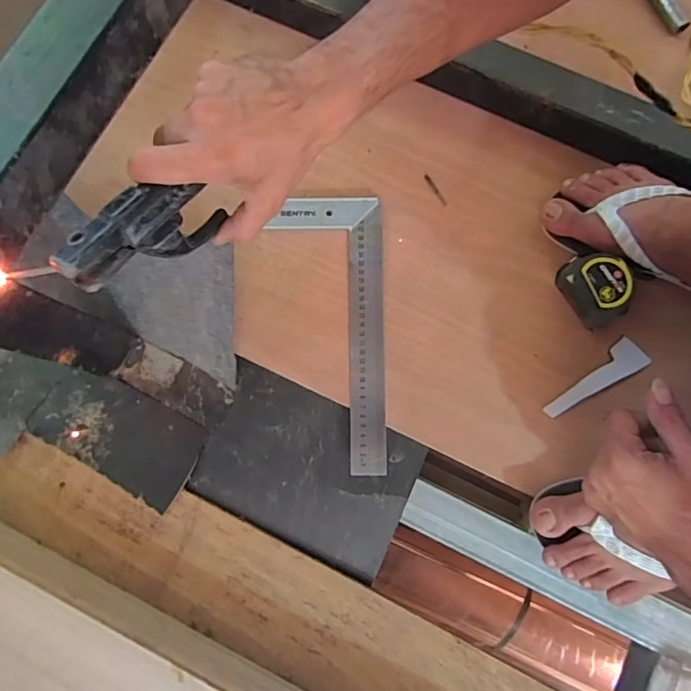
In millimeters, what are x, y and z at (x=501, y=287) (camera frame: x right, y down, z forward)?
(175, -65, 557)

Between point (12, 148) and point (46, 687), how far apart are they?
42.8 cm

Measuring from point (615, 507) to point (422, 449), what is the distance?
190 millimetres

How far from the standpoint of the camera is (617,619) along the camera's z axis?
508 mm

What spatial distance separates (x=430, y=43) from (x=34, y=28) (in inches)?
10.29

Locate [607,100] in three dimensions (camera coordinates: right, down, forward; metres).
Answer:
(0.287, -0.268, 0.544)

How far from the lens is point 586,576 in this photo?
472 mm

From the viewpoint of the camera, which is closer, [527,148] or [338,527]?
[338,527]

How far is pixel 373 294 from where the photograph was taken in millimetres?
554

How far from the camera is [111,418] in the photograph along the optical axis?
54.1 centimetres

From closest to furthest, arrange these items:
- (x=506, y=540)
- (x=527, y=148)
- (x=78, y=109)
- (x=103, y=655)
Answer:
1. (x=78, y=109)
2. (x=103, y=655)
3. (x=506, y=540)
4. (x=527, y=148)

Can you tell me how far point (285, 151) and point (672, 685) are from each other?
24.68 inches

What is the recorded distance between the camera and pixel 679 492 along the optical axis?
387 mm

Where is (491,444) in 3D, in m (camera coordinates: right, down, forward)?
(0.153, 0.105, 0.522)

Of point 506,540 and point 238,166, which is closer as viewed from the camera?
point 238,166

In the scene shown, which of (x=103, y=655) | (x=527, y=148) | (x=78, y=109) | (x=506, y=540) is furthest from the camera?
(x=527, y=148)

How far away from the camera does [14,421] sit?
533mm

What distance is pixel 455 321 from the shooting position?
547 millimetres

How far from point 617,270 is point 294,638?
0.51 m

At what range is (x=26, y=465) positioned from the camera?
0.53 meters

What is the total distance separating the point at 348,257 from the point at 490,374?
0.670 feet

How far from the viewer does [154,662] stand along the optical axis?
429mm

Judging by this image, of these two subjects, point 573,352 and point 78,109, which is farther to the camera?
point 573,352
